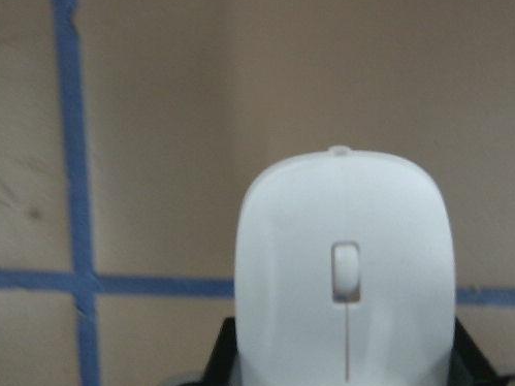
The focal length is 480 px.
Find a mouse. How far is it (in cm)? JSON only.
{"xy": [346, 260], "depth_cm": 12.3}
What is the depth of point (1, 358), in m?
0.23
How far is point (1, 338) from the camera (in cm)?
22.5
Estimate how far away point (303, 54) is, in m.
0.20
